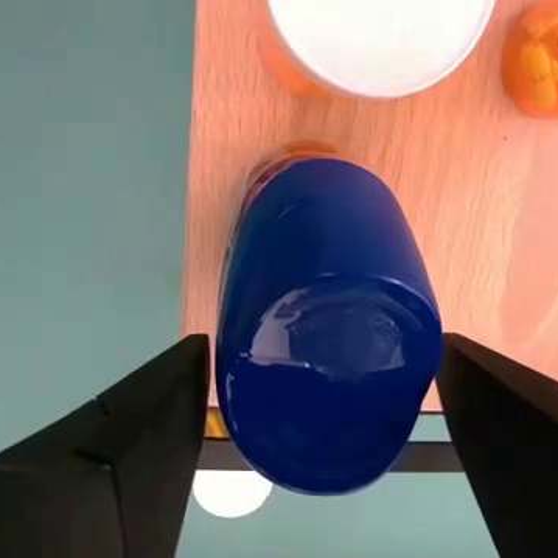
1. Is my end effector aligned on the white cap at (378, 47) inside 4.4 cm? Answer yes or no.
No
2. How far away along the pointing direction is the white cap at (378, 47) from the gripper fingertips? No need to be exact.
Around 1 cm
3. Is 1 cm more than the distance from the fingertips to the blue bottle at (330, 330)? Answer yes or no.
No
